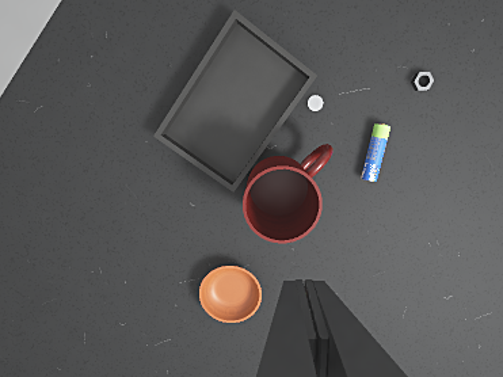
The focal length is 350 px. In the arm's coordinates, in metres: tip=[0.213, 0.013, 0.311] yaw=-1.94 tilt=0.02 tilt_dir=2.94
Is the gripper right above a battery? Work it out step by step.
Battery: pixel (376, 152)
Going straight down, the gripper lands at: (274, 165)
Error right in the image ≈ 0.117 m
Error up in the image ≈ 0.017 m
Image right, in the arm's axes = (cos(yaw), sin(yaw)) = (cos(-1.94), sin(-1.94)) = (-0.361, -0.933)
Image up, in the arm's axes = (-sin(yaw), cos(yaw)) = (0.933, -0.361)
Move = error right · image right + error up · image up = 0.117 · (-0.361, -0.933) + 0.017 · (0.933, -0.361) = (-0.026, -0.115) m
New position = tip + move = (0.213, 0.013) + (-0.026, -0.115) = (0.187, -0.102) m
Distance to move = √((-0.026)² + (-0.115)²) = 0.118 m
Lined up (within 0.02 m)? 0.118 ≥ 0.02, so no
